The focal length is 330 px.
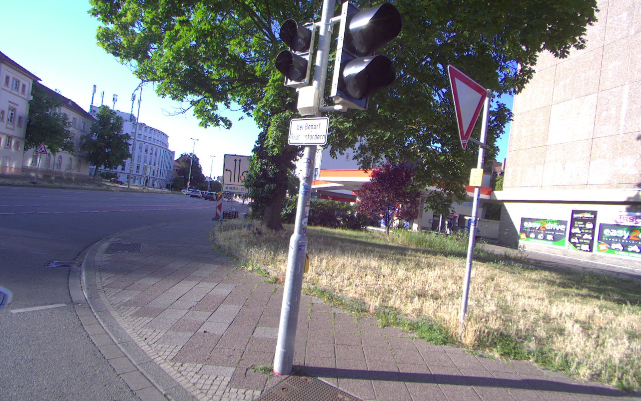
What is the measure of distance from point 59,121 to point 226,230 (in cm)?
4805

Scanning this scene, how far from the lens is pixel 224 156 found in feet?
58.7

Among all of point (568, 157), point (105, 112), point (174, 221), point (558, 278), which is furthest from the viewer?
point (105, 112)

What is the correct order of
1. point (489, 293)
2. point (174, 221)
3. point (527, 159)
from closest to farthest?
point (489, 293) < point (174, 221) < point (527, 159)

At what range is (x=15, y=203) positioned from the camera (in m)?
13.3

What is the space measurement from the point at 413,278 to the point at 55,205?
15968mm

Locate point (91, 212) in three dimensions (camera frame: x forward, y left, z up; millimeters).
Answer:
(13960, 9752, -133)

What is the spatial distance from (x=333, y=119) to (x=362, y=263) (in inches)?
208

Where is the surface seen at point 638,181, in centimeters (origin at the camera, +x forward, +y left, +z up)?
(1764, -1696, 141)

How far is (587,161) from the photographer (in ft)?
66.6

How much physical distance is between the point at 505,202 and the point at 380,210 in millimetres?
15627

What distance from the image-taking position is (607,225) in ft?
62.1

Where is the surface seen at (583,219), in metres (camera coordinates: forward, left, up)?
(20.09, -15.97, -0.56)

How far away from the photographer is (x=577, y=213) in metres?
20.5

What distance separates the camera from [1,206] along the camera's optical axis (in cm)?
1172

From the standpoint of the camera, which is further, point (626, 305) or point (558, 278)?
point (558, 278)

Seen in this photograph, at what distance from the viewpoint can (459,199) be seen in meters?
9.03

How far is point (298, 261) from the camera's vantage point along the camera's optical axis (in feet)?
23.3

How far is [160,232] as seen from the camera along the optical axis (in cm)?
1048

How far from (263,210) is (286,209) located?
19.3ft

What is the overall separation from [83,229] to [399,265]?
29.6 feet

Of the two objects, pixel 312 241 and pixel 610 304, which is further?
pixel 312 241

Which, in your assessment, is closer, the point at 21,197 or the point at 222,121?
the point at 222,121
